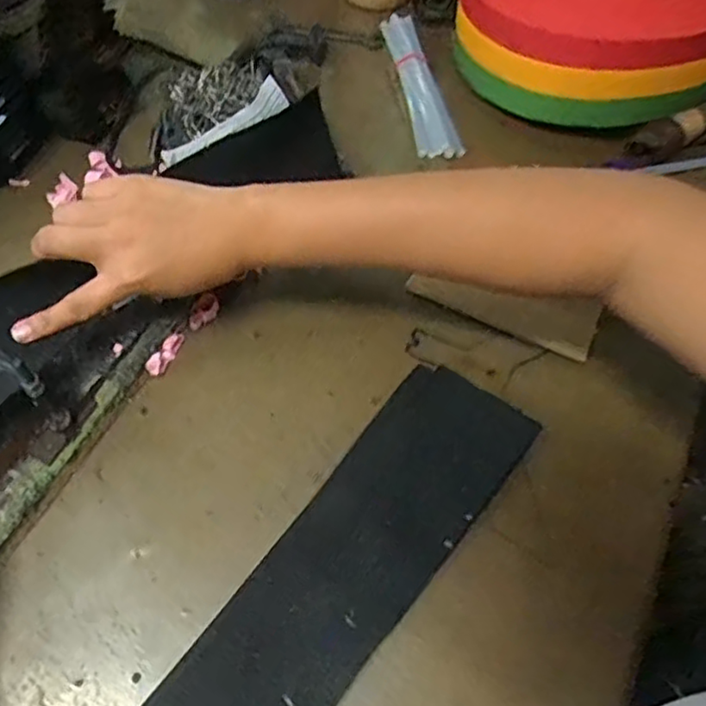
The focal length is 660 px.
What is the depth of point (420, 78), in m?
0.60
